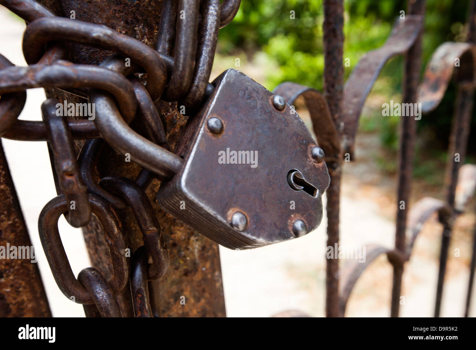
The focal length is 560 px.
How far is the keyhole located at (300, 183) from where the picture was taken? Report lengths in meters.

0.225 m

Where along the depth axis is the surface at (205, 3), counting from the camera? Report lengths in meters.

0.208 m

How far is the surface at (146, 219) from where the picture was taken? Report lengths in meters.

0.211 m

Determine the distance from the keyhole located at (300, 183) to the rusty padlock located at (247, 169). Report lengths in meters.

0.027 m

In this picture, how far from the camera is the rusty padlock located at (247, 169)? Report lengths in meters.

0.210 m

camera to the surface at (285, 228) distance pls
Report lengths in meters.

0.214 m

What's the camera's distance to the surface at (284, 144)? Report lengths in meters.

0.220 m

Measure the straight-line distance from the surface at (285, 228) to the surface at (205, 3). Report lengths in meters.

0.090 m

